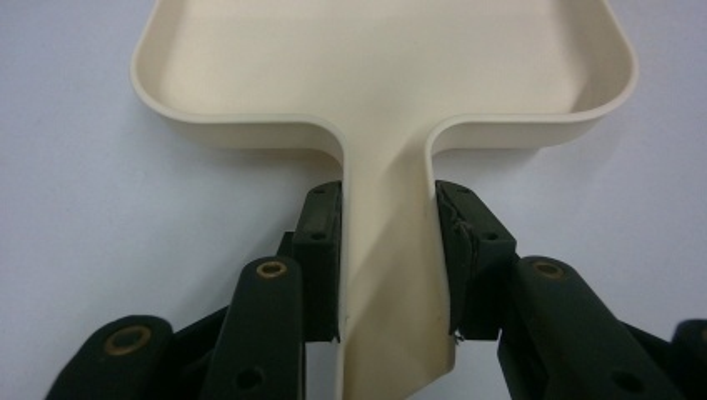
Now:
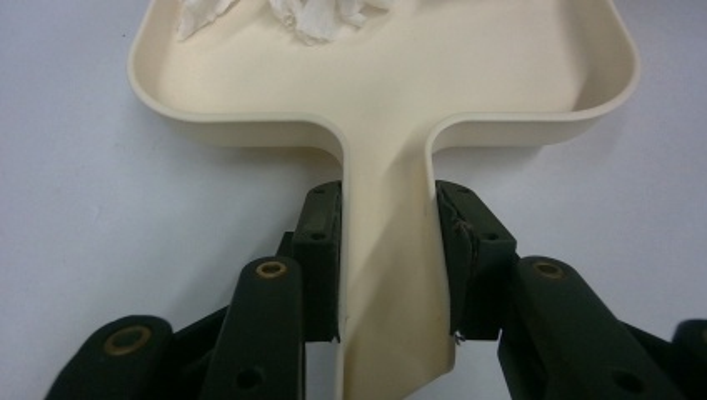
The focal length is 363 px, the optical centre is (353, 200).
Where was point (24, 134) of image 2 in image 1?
[76, 96]
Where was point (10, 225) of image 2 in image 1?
[61, 181]
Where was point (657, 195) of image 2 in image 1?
[687, 184]
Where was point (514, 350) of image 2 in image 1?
on the gripper
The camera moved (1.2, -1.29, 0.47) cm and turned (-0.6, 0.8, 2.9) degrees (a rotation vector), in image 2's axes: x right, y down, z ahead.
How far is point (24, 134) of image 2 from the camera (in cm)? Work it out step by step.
Match in image 1: (76, 96)
Lens distortion: small
Without the rotation = (76, 96) rotated by (0.6, -0.8, -2.9) degrees = (62, 105)
Parallax in x = 62 − 24 = 38 px
Pixels from centre = 62 − 353 = -291 px
Depth = (focal length × move right − pixels from centre × move ahead) / parallax = (363 × 1.2 − (-291) × 0.47) / 38 = (435.6 − (-136.77)) / 38 = 572.37 / 38 = 15.1 cm
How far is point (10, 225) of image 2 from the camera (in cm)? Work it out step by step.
Match in image 1: (61, 181)
Lens distortion: small
Without the rotation = (61, 181) rotated by (0.6, -0.8, -2.9) degrees = (52, 192)
Parallax in x = 52 − 10 = 42 px
Pixels from centre = 52 − 353 = -301 px
Depth = (focal length × move right − pixels from centre × move ahead) / parallax = (363 × 1.2 − (-301) × 0.47) / 42 = (435.6 − (-141.47)) / 42 = 577.07 / 42 = 13.7 cm
